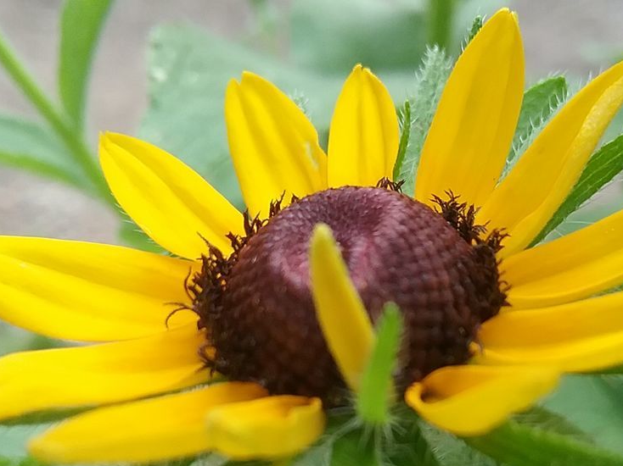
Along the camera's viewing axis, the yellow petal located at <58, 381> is 76 millimetres out.
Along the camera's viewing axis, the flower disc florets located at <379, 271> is 84 millimetres out.
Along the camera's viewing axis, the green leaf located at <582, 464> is 72 millimetres out.
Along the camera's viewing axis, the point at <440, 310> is 84 millimetres out.
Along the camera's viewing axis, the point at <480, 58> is 86 millimetres out.
